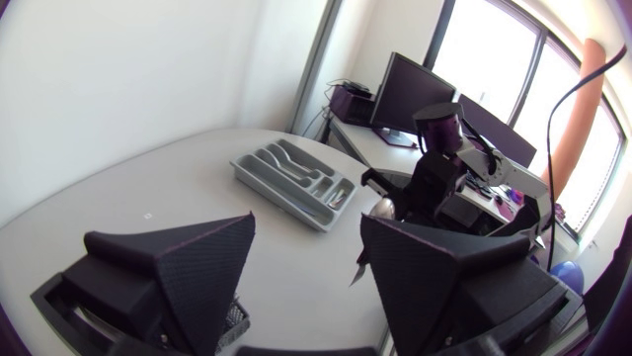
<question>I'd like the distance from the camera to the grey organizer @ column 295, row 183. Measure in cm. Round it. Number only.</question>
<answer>67</answer>
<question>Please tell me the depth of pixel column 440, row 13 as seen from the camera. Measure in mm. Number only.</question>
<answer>1522</answer>
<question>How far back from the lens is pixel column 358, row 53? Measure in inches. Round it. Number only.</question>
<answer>80</answer>
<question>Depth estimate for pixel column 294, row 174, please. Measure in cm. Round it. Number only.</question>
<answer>78</answer>
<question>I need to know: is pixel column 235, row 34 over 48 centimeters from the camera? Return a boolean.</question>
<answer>True</answer>
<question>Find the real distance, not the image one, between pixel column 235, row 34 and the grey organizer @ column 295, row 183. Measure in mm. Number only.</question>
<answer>624</answer>
